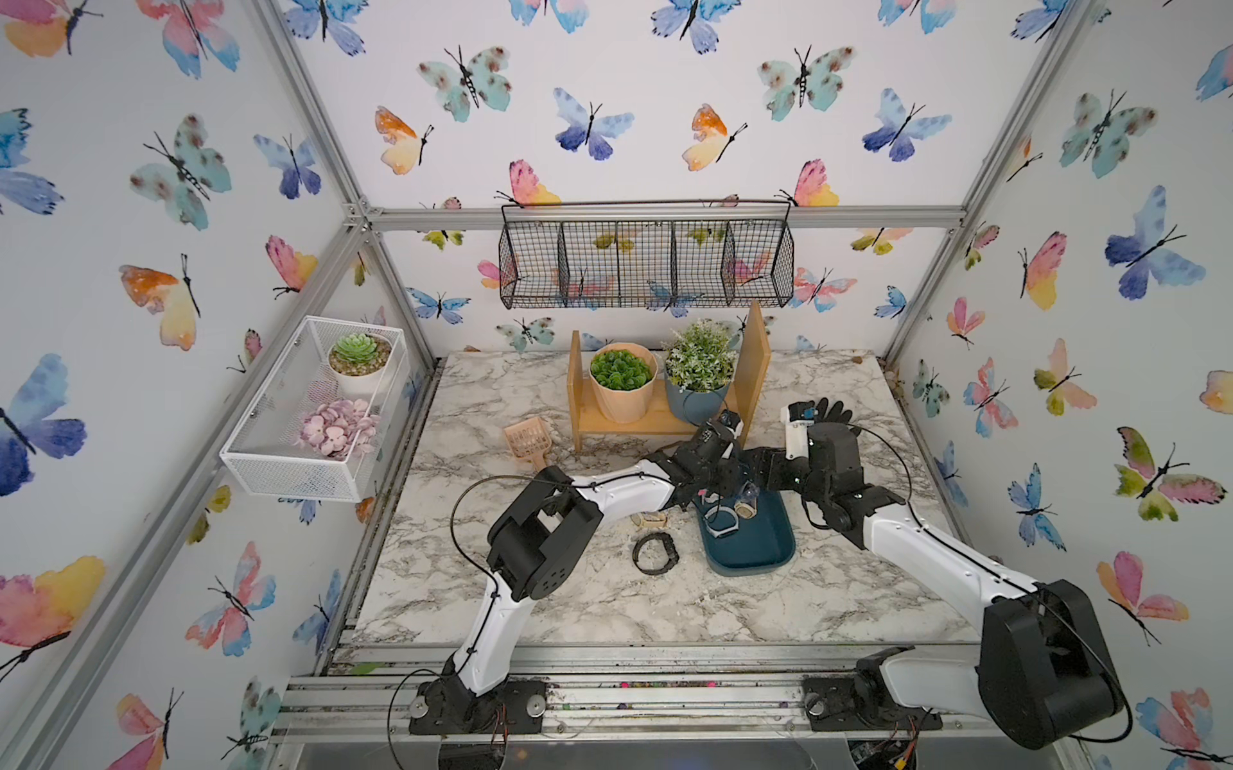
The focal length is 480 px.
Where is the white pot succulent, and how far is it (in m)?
(356, 362), 0.726 m
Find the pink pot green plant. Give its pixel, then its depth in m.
(622, 375), 0.932 m
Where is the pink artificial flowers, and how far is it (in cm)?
(340, 428), 63.5 cm
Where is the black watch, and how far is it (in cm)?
(673, 559), 87.1 cm
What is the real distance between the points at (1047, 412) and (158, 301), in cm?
126.6
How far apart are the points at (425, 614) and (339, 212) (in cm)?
75.7
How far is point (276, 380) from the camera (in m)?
0.667
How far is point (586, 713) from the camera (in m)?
0.754
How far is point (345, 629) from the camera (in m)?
0.860
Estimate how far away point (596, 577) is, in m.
0.887
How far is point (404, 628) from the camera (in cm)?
83.2
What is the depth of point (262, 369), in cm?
67.5
